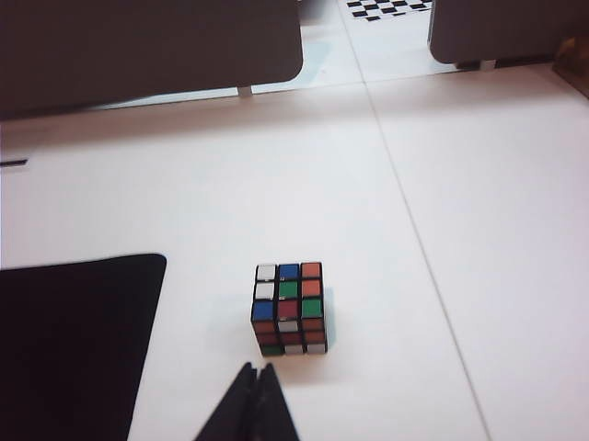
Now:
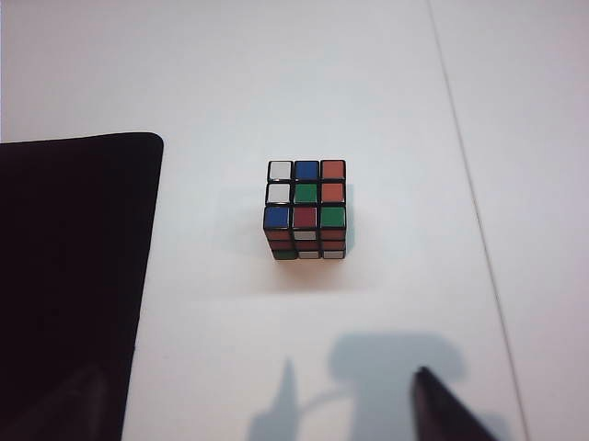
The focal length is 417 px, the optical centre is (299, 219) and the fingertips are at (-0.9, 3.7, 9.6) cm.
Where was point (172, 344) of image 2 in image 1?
out of view
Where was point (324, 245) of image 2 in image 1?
[306, 338]
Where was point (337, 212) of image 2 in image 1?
[315, 304]
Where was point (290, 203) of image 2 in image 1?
[274, 298]
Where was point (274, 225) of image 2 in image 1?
[261, 318]
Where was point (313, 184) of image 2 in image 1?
[294, 282]
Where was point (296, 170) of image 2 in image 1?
[280, 272]
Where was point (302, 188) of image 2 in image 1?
[285, 286]
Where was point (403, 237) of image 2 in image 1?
[380, 331]
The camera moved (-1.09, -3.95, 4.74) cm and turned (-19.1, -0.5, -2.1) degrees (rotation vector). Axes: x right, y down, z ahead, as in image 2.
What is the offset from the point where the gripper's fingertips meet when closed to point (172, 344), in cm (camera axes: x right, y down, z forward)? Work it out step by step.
In image 1: out of view, so can't triangulate
Depth ~ 31.3 cm
Right of the camera = (x - centre x) * depth / focal length = (172 - 299) * 31.3 / 417 = -9.5 cm
Down from the camera = (y - centre y) * depth / focal length = (344 - 219) * 31.3 / 417 = 9.4 cm
Offset = (right, down, depth) - fingertips = (-9.5, 9.4, 31.3) - (-0.9, 3.7, 9.6) = (-8.6, 5.7, 21.7) cm
Would closing now pinch that exact spot? no
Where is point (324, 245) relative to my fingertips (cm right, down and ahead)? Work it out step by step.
In image 1: (306, 338)
Lens distortion: small
With the camera's turn undone = (306, 338) rotated by (19.1, 0.5, 2.1) degrees = (308, 196)
Parallax in y = 196 - 245 = -49 px
Pixels from centre = 196 - 219 = -23 px
Depth = (focal length * move down - pixels from centre * move ahead) / parallax = (417 * (-3.95) - (-23) * 4.74) / (-49) = (-1647.15 - (-109.02)) / (-49) = -1538.13 / (-49) = 31.4 cm
Right of the camera = (x - centre x) * depth / focal length = (324 - 299) * 31.4 / 417 = 1.9 cm
Down from the camera = (y - centre y) * depth / focal length = (245 - 219) * 31.4 / 417 = 2.0 cm
Offset = (right, down, depth) - fingertips = (1.9, 2.0, 31.4) - (-0.9, 3.7, 9.6) = (2.8, -1.7, 21.8) cm
Would closing now pinch that exact spot? no
